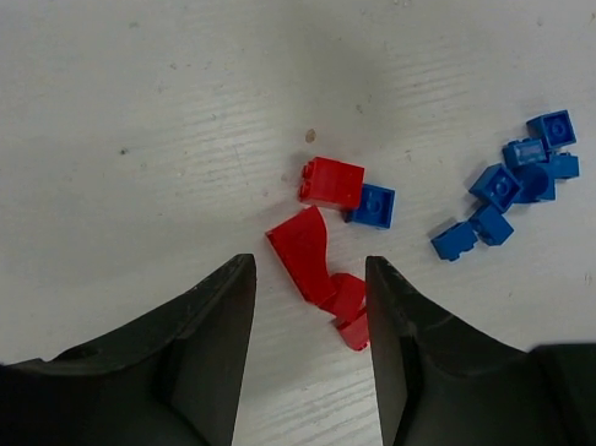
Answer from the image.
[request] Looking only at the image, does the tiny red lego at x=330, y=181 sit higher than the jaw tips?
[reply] yes
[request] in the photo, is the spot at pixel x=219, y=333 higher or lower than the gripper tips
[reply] lower
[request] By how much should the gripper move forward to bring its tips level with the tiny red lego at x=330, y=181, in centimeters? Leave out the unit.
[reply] 3.9
